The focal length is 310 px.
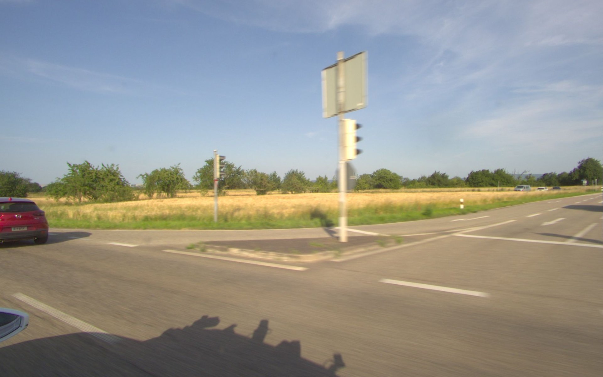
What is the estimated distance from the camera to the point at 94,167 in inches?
1624

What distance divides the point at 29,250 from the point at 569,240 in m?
16.3

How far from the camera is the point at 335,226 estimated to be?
624 inches

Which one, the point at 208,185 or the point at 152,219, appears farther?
the point at 208,185

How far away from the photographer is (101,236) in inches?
474

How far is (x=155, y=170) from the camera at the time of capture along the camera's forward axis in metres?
46.7

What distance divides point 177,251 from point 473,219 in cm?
1688

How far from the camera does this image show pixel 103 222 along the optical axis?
16069 millimetres

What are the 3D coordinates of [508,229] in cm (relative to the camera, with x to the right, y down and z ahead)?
(865, 143, 1289)

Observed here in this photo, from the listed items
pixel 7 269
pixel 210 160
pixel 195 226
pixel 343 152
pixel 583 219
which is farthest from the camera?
pixel 210 160

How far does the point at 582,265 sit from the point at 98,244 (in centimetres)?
1282

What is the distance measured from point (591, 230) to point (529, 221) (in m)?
4.06

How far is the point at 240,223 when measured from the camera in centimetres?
1503

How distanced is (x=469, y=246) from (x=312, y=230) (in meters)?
6.65

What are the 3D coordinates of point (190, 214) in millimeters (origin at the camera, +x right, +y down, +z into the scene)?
(-6582, 1146, 18224)

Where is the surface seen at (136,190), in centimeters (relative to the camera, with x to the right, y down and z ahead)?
(-2216, -53, 4129)

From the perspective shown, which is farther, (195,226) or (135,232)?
(195,226)

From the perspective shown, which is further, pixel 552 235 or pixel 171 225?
pixel 171 225

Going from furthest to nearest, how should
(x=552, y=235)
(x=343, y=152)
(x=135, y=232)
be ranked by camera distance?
(x=135, y=232)
(x=552, y=235)
(x=343, y=152)

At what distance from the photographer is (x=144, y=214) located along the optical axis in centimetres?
1780

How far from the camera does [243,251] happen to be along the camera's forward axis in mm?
7950

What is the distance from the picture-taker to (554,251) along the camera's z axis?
8.07 m

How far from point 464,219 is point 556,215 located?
6.44 metres
